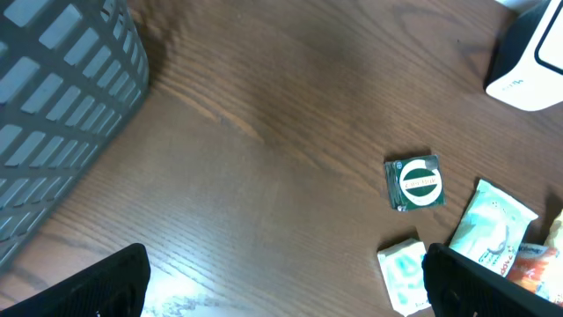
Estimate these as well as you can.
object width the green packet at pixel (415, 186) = 6.6 centimeters
